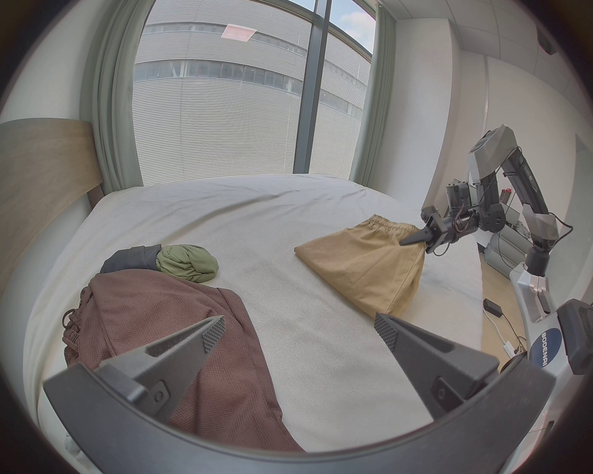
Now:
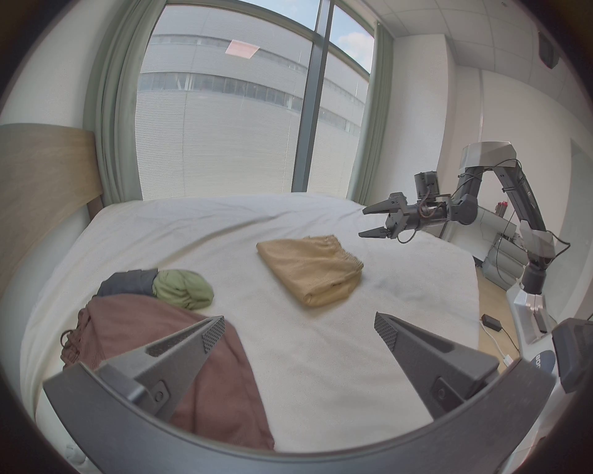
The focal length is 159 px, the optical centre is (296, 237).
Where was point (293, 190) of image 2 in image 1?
[294, 171]
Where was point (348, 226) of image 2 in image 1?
[351, 205]
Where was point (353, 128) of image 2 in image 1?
[355, 111]
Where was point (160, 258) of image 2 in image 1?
[163, 236]
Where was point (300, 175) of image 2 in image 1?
[302, 157]
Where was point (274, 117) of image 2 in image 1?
[274, 99]
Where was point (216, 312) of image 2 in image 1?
[221, 285]
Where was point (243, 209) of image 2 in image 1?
[245, 190]
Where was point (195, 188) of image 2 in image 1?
[195, 172]
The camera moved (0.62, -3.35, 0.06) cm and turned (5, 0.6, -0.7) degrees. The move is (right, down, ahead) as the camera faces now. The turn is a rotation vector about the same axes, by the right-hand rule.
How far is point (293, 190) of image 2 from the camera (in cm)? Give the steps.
Same point in image 1: (294, 171)
Lens distortion: small
Corrected for the turn = (294, 171) rotated by (-5, -0.6, 0.7) degrees = (293, 187)
Disparity in y = 187 - 190 = -3 px, too small to triangulate
Estimated depth ~ 159.1 cm
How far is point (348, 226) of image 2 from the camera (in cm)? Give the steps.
Same point in image 1: (351, 205)
Lens distortion: small
Corrected for the turn = (351, 205) rotated by (-5, -0.6, 0.7) degrees = (349, 220)
Disparity in y = 220 - 226 = -6 px, too small to triangulate
Estimated depth ~ 79.7 cm
